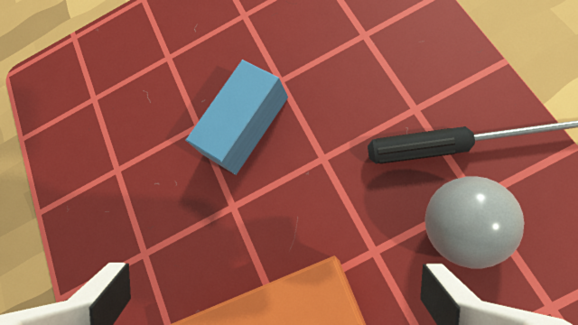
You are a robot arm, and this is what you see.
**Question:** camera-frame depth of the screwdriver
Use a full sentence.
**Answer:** The screwdriver sits 21.1 cm from the camera.

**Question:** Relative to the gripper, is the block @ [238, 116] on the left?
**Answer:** Yes

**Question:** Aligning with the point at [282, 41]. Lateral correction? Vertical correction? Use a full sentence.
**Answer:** In the plane normal to the approach direction, the tool must move to align with the point at [282, 41] by 0.3 cm to the right and 9.0 cm up.

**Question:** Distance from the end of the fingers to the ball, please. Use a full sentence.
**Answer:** Distance from the claw tips to the ball is estimated at 8.4 cm.

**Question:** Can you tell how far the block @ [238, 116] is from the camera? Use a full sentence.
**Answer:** In this image, the depth of the block @ [238, 116] is roughly 22.8 cm.

